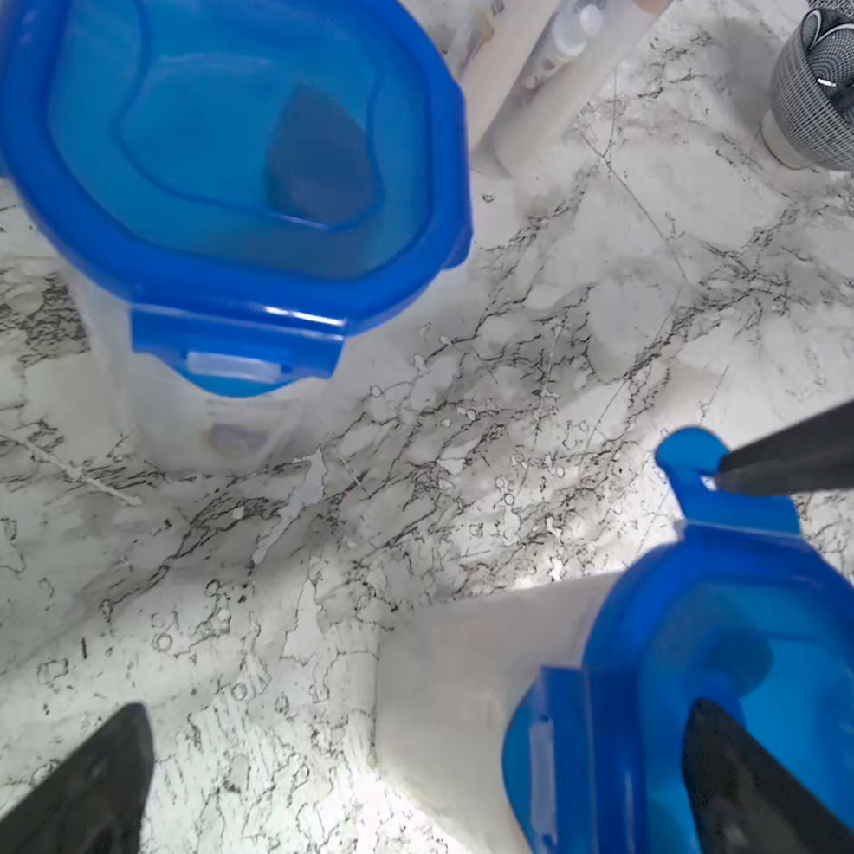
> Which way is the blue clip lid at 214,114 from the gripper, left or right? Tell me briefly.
Left, no doubt.
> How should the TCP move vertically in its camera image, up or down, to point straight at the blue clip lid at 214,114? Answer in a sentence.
Head up to aim at the blue clip lid at 214,114.
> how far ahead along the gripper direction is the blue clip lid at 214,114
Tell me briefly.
Around 46 millimeters to go.
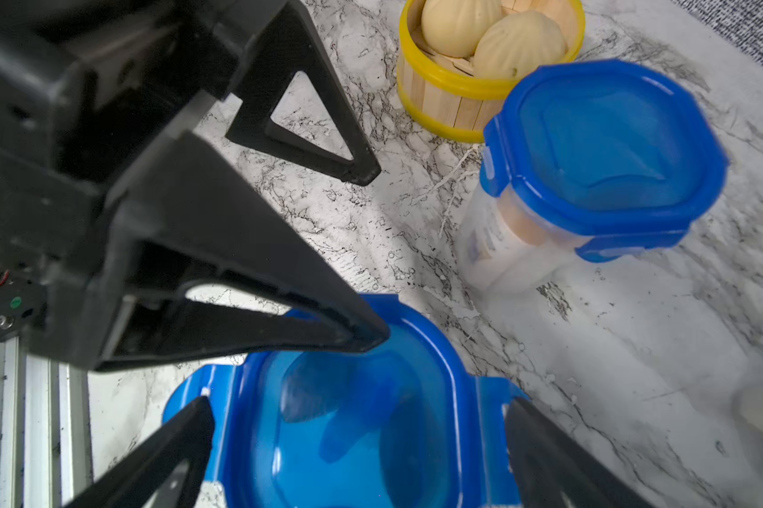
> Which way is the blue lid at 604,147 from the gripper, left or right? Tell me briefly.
Right, no doubt.
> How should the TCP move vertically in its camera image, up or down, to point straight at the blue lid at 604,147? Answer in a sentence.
Head up to aim at the blue lid at 604,147.
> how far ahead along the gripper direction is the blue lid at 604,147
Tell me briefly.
Around 70 millimeters to go.
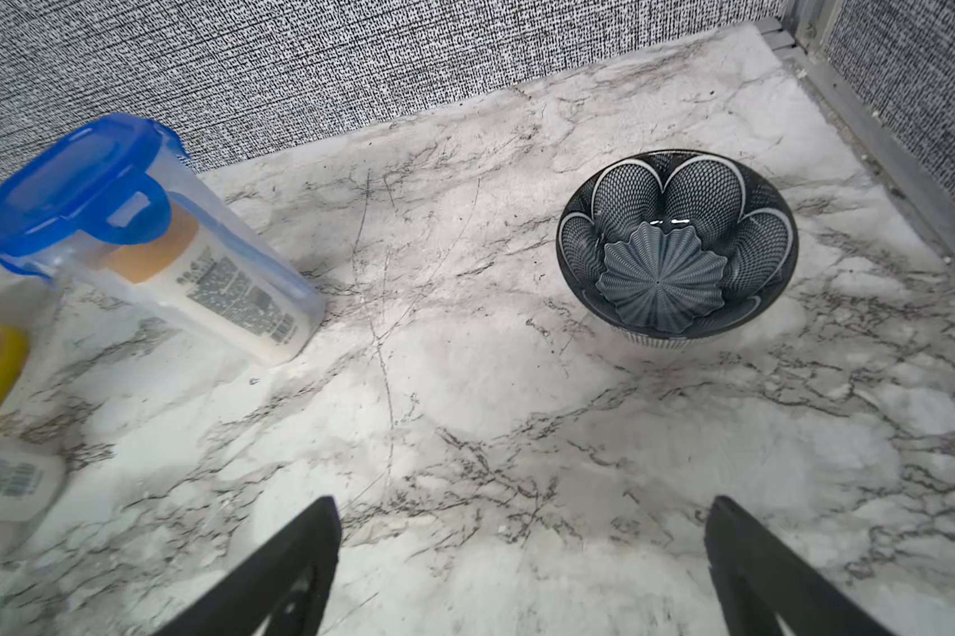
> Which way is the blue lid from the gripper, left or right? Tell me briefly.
Left, no doubt.
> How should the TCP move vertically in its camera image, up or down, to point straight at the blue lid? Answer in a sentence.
Head up to aim at the blue lid.
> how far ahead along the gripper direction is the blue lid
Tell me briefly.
Around 103 millimeters to go.
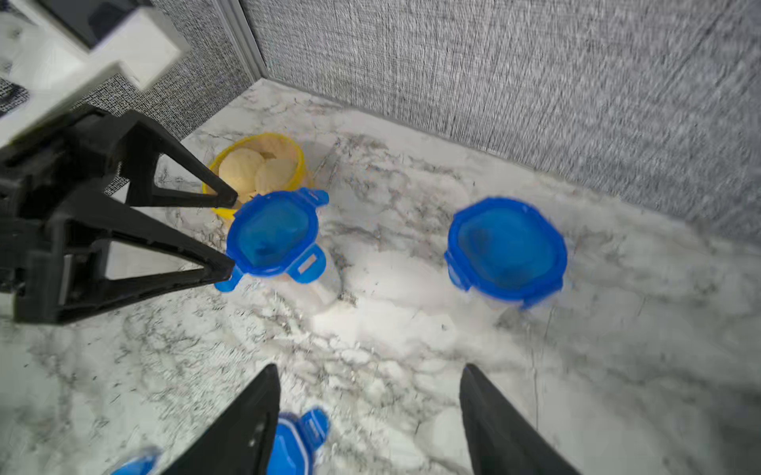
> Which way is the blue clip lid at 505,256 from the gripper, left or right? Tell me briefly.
Right, no doubt.
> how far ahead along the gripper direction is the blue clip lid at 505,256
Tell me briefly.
Around 123 millimeters to go.
